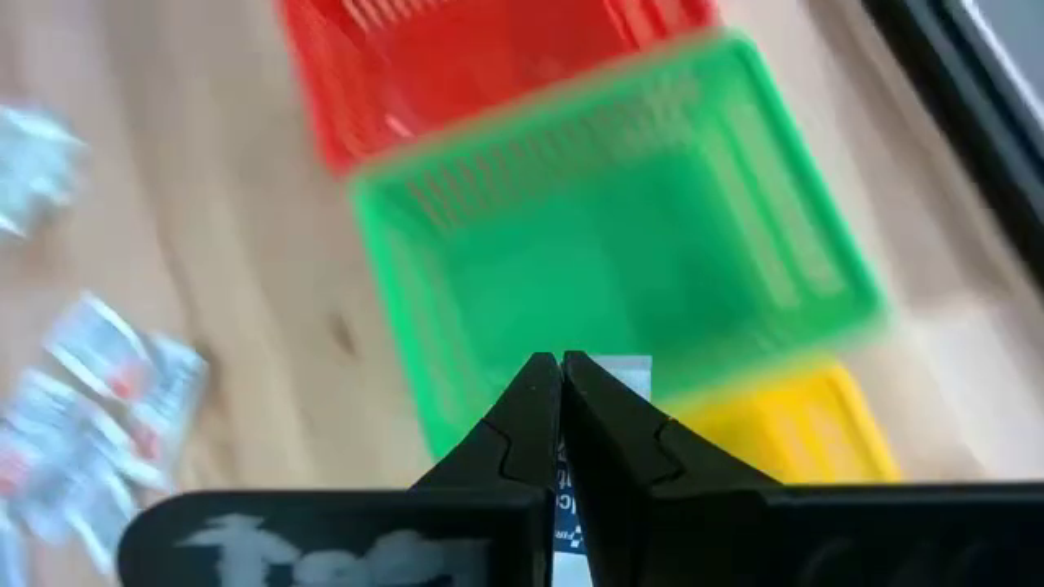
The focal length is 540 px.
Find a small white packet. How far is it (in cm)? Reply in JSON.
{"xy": [95, 344], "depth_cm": 25.9}
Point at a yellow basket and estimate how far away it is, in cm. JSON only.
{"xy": [791, 423], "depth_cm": 19.6}
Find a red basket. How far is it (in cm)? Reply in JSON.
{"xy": [408, 62], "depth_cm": 25.8}
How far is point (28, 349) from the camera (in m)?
0.262
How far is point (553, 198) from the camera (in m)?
0.241
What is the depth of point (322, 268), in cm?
25.4
